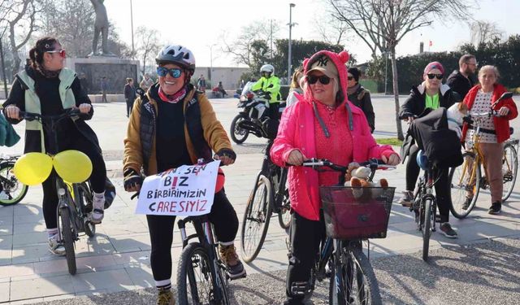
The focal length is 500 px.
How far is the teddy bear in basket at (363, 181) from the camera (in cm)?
280.3
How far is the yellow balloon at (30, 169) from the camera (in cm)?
422.7
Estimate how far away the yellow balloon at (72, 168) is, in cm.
435.5
